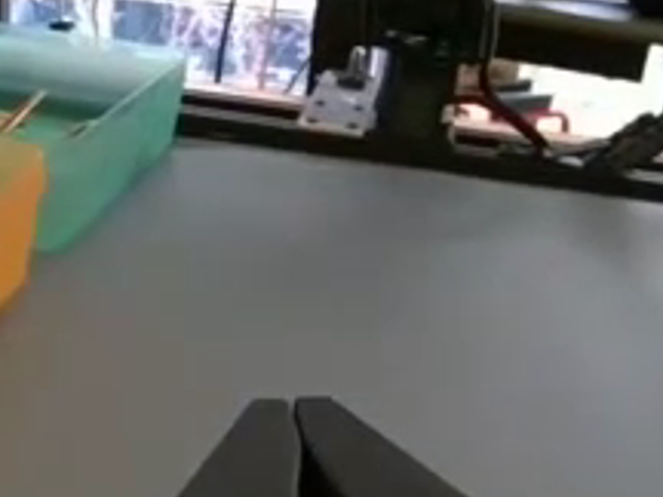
Question: Determine the distance from pixel (x=112, y=185) to pixel (x=228, y=406). Report lengths in centimeters. Reply in plain English.
Answer: approx 22.2 cm

Question: how about pixel (x=333, y=351), is it farther than 20 cm from the camera
Answer: yes

Question: please estimate depth for pixel (x=541, y=161)
Report lengths in centimeters. Reply in plain English.
Answer: 73.2 cm.

Question: Verify: pixel (x=409, y=7) has smaller depth from the camera than pixel (x=658, y=360).
Answer: no

Question: what is distance between pixel (x=541, y=161) and pixel (x=409, y=7)
Report lengths in centimeters. Reply in plain English.
Answer: It's about 14.3 cm.

Question: What's the distance from my viewpoint to pixel (x=228, y=406)? Report lengths in centimeters. Reply in plain English.
Answer: The camera is 41.4 cm from pixel (x=228, y=406).

Question: Compute the norm of the vector from pixel (x=658, y=360) to pixel (x=504, y=253). Report lengths in centimeters. Reply in plain English.
Answer: It's about 12.6 cm.

Question: Estimate the camera's range to pixel (x=504, y=253). Report lengths in centimeters. Reply in plain English.
Answer: 61.3 cm, roughly.

